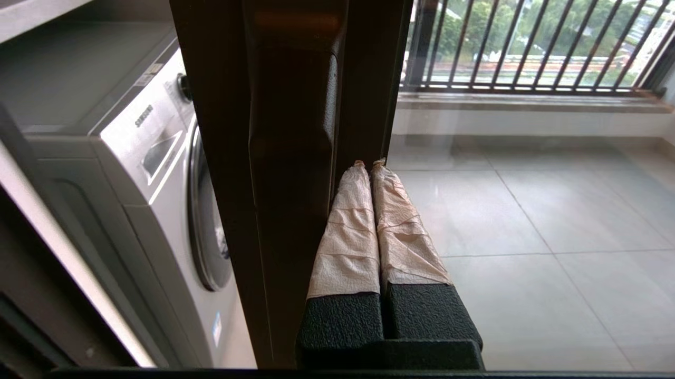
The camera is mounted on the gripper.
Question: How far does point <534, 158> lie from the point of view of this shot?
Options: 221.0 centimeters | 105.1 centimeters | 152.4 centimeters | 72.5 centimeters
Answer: 221.0 centimeters

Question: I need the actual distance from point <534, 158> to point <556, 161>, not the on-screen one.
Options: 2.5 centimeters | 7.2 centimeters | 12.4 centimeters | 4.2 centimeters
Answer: 12.4 centimeters

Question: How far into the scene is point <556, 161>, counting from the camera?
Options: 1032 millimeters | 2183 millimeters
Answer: 2183 millimeters

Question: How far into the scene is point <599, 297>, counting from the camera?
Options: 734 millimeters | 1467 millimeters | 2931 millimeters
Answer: 1467 millimeters

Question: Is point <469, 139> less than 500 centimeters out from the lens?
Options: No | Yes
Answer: Yes

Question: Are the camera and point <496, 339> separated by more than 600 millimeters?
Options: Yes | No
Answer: Yes

